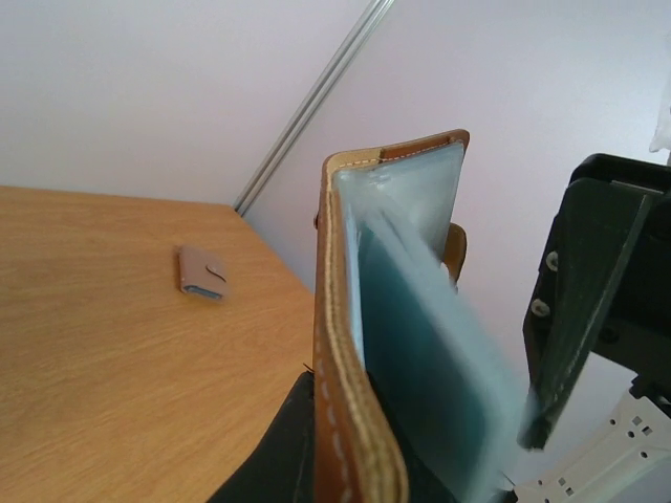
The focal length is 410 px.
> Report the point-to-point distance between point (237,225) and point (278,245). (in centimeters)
about 11.0 cm
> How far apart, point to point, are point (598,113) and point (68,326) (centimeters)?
about 84.2 cm
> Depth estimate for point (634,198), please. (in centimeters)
about 12.3 cm
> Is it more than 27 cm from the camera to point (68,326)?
yes
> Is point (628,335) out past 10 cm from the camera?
yes
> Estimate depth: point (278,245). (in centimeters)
about 98.0 cm
